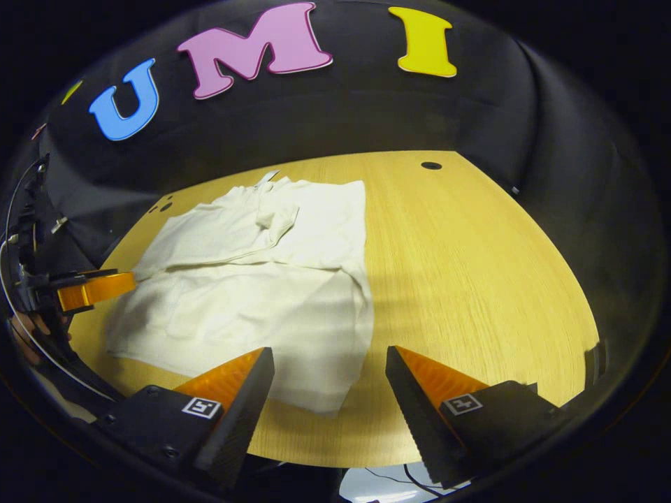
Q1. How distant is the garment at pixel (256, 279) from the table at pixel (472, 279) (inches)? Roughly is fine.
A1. 11 in

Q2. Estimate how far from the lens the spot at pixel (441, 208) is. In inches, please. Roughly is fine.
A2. 15 in

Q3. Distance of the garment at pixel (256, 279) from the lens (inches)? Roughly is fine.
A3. 12 in

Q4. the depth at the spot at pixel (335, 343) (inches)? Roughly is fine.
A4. 8 in

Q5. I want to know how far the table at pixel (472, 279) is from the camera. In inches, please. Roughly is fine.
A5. 10 in

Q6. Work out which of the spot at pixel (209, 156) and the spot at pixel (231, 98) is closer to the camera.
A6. The spot at pixel (231, 98)

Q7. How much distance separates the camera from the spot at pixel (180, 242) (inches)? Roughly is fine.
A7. 14 in

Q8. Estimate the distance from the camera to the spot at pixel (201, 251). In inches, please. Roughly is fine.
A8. 14 in

